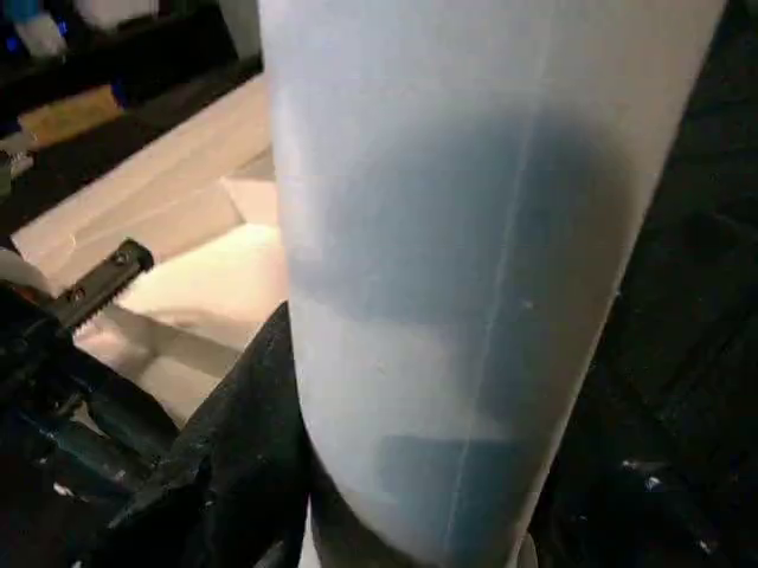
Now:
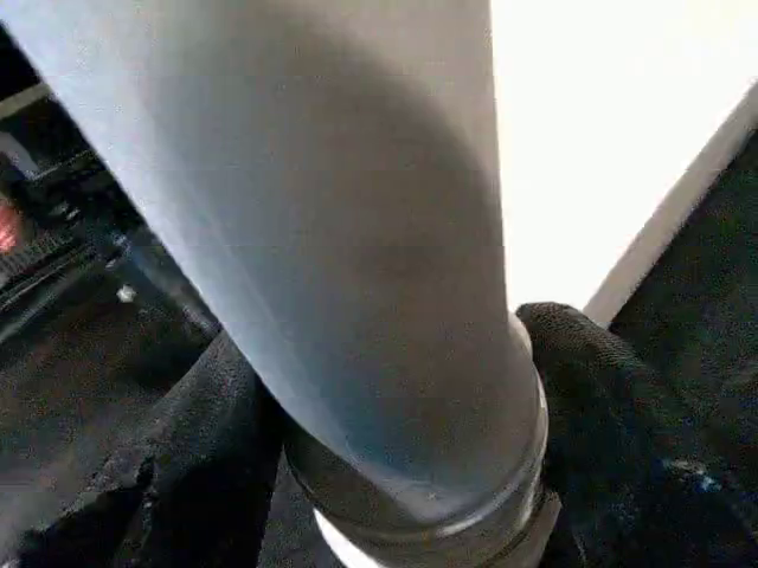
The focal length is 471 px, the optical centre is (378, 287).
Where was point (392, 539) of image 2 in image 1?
out of view
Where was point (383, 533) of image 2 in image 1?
out of view
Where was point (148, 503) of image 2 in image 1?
on the gripper
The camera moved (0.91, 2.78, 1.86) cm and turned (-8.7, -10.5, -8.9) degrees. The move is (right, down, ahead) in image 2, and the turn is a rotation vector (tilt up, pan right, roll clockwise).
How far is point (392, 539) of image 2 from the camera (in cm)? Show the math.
Same point in image 1: out of view, so can't triangulate
Estimated depth ≈ 7.7 cm
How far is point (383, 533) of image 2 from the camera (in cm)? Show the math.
Same point in image 1: out of view, so can't triangulate
Estimated depth ≈ 7.7 cm
